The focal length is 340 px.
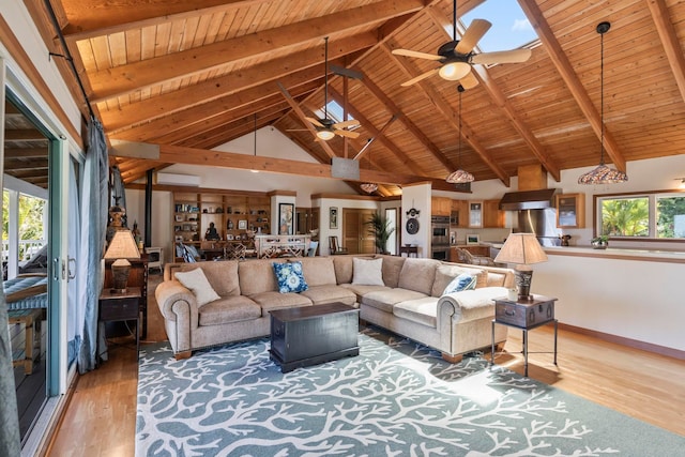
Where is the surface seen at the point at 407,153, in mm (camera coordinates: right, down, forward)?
(1774, -2052, 9227)

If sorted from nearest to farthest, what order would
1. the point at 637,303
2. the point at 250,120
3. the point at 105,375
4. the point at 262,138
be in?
the point at 105,375 → the point at 637,303 → the point at 250,120 → the point at 262,138

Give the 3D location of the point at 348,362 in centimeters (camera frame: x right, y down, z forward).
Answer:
(6, 136, 341)

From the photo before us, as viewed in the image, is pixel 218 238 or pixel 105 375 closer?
pixel 105 375

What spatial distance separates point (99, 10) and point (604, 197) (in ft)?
26.1

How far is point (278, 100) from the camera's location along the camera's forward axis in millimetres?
7453

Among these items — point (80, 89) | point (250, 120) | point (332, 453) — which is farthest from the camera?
point (250, 120)

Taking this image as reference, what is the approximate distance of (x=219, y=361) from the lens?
3459 mm

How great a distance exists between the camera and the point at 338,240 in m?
11.1

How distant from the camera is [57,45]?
2207 millimetres

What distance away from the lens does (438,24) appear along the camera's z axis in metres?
4.72

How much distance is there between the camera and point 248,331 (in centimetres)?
388

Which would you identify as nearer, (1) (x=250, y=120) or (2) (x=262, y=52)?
(2) (x=262, y=52)

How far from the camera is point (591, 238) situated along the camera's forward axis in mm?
6621

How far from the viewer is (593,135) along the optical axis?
19.7ft

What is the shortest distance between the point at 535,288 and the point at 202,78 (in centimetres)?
529

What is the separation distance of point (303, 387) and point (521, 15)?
17.4 ft

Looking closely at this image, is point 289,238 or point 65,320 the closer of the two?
point 65,320

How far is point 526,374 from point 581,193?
204 inches

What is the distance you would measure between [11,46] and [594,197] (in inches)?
325

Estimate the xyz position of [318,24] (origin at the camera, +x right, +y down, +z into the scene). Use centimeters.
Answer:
(-28, -235, 387)

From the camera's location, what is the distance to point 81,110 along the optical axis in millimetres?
3145

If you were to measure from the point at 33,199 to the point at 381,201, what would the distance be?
1000cm
